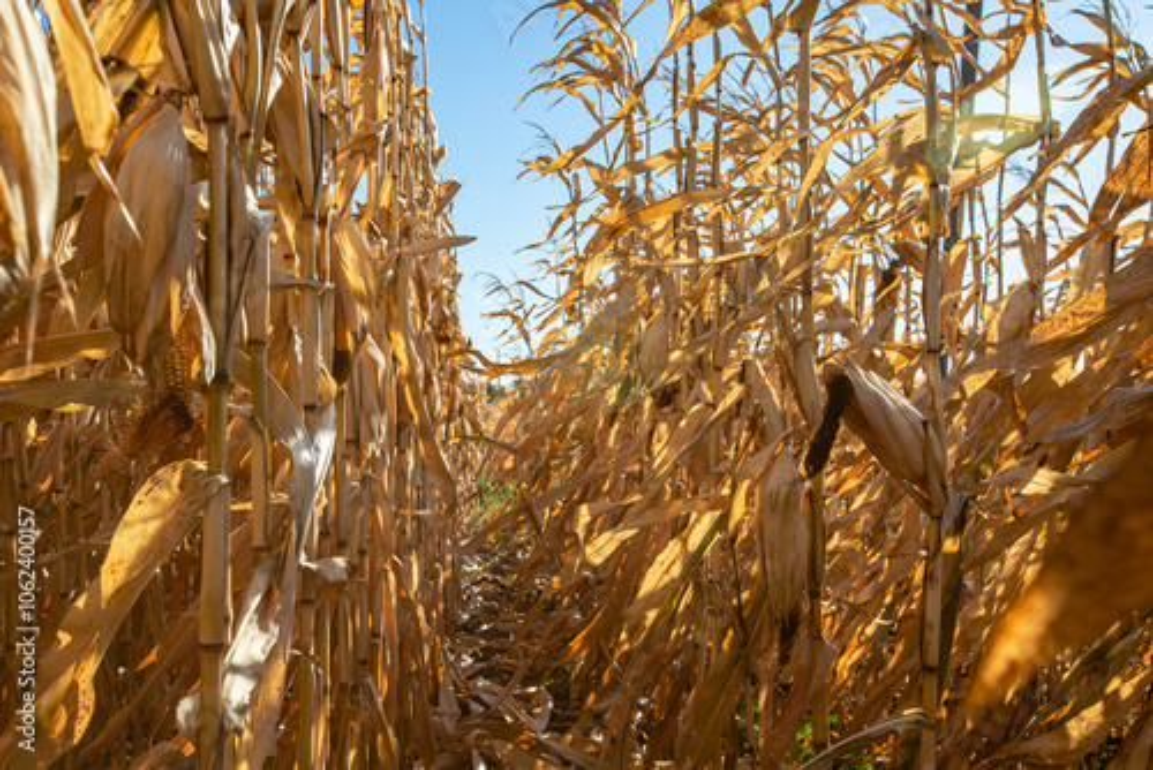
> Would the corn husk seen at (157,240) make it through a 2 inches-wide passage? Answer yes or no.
no
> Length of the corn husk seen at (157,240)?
7.5 inches
